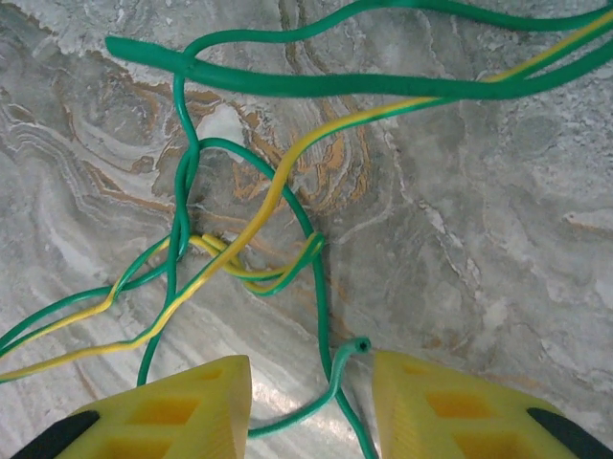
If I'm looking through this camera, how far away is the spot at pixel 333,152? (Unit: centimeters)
11.9 cm

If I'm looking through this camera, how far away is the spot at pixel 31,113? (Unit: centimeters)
15.3 cm

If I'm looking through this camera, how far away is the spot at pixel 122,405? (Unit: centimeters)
6.7 cm

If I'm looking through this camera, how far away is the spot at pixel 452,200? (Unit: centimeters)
11.0 cm

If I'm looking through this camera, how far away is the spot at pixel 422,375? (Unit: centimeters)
7.8 cm

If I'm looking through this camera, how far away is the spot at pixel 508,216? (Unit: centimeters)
10.6 cm

